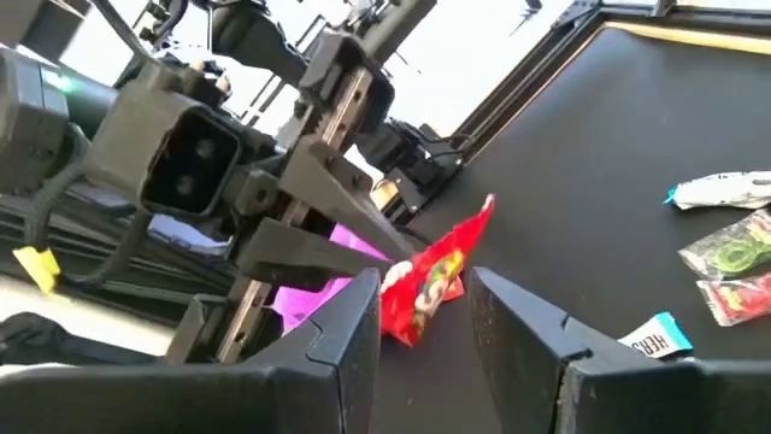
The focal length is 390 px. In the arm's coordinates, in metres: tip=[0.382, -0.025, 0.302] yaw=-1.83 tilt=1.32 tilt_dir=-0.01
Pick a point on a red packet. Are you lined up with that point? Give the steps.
Red packet: pixel (422, 282)
Going straight down, the gripper lands: below the image
Offset right in the image ~ -0.022 m
Offset up in the image ~ 0.026 m
Image right, in the arm's axes = (cos(yaw), sin(yaw)) = (cos(-1.83), sin(-1.83)) = (-0.256, -0.967)
Image up, in the arm's axes = (-sin(yaw), cos(yaw)) = (0.967, -0.256)
Move = offset right * image right + offset up * image up = -0.022 * (-0.256, -0.967) + 0.026 * (0.967, -0.256) = (0.031, 0.015) m
Goal = tip + move = (0.382, -0.025) + (0.031, 0.015) = (0.413, -0.010) m
Length of the move = sqrt(0.031**2 + 0.015**2) = 0.034 m
Lined up (within 0.02 m)? 0.034 >= 0.02, so no
